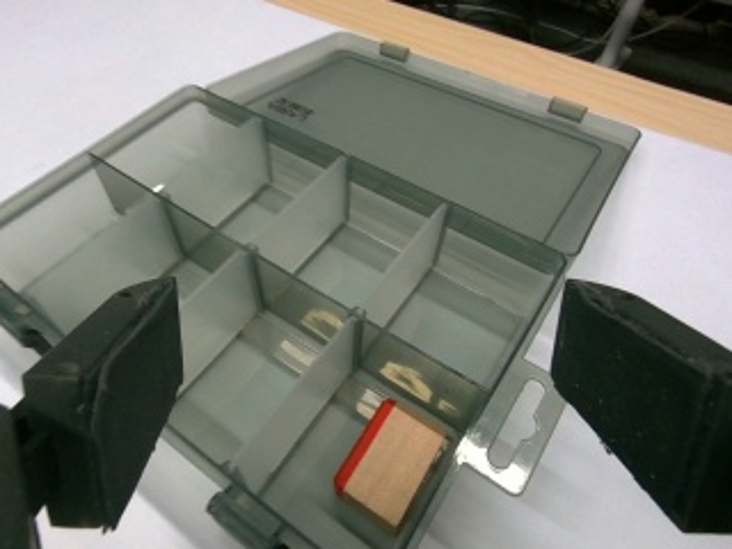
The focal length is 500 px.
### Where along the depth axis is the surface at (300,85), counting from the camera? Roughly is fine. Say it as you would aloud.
Thirty centimetres

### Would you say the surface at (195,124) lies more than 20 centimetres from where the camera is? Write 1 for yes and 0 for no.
1

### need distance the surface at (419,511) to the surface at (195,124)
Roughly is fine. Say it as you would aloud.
Twenty-one centimetres

